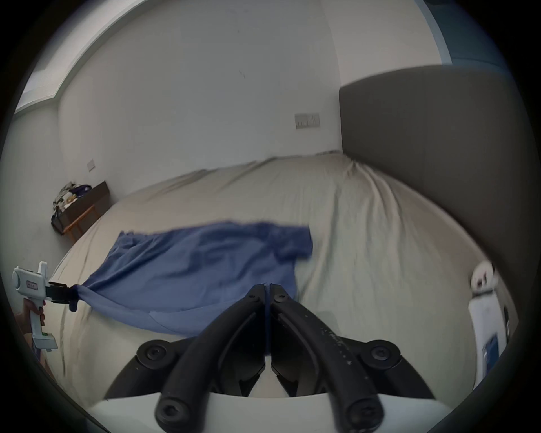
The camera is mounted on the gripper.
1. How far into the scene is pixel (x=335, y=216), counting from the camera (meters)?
0.411 meters
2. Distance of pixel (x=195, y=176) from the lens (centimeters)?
100.9 centimeters
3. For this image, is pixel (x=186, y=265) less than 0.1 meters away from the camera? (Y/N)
N
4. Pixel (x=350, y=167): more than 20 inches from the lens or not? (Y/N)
Y
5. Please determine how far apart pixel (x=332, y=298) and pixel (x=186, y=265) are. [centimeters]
29.1 centimeters
